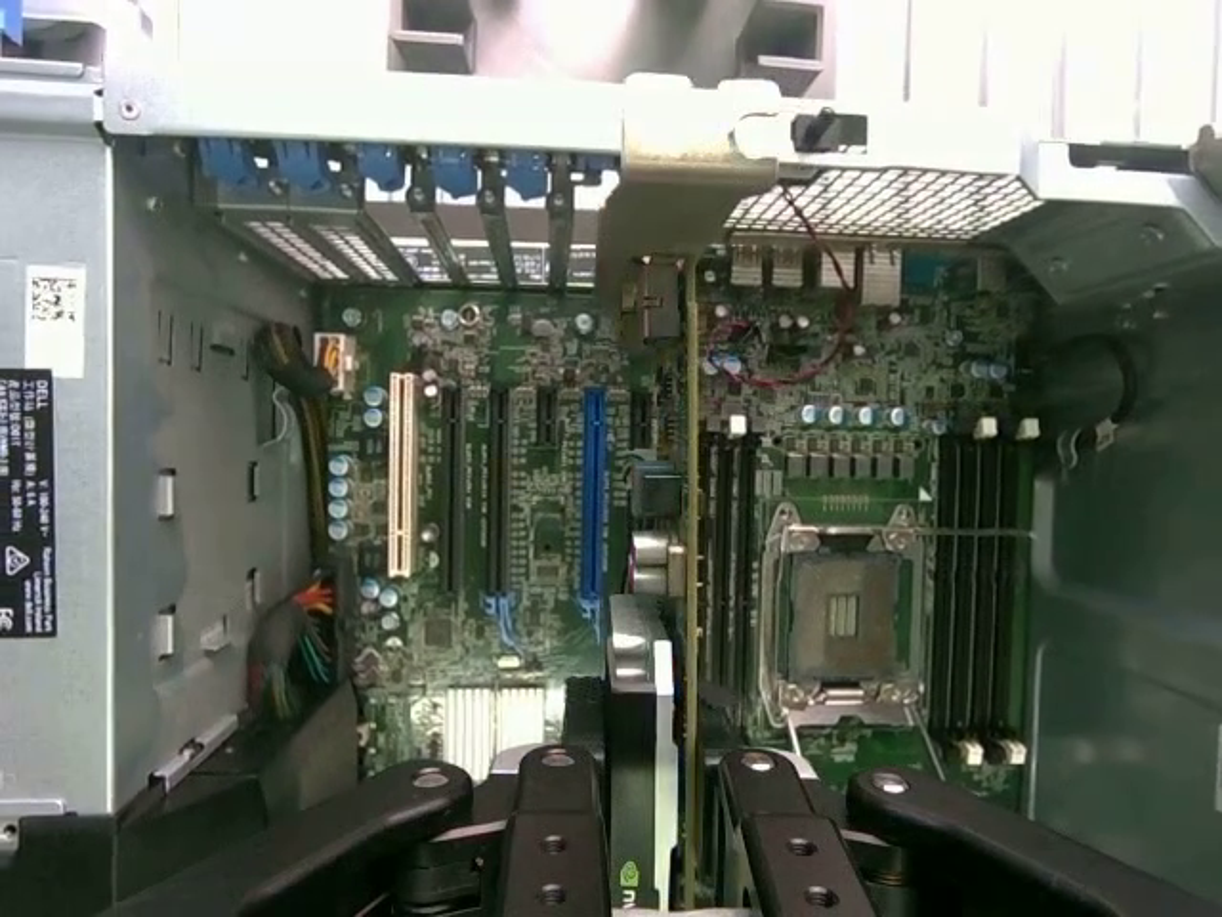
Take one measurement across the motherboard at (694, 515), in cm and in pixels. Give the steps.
True span ≈ 31.3 cm
Edge pixels: (330, 500), (1024, 529)
Span in the image = sqrt((1024 - 330)^2 + (529 - 500)^2) = 695 px
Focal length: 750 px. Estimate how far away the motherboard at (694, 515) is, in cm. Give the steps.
Depth = focal length * true span / span in the image = 750 * 31.3 / 695 = 33.8 cm
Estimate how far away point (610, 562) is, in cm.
33.4
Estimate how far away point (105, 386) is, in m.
0.178
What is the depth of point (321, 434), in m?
0.319
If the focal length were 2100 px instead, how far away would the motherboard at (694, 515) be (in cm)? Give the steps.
Depth = focal length * true span / span in the image = 2100 * 31.3 / 695 = 94.6 cm
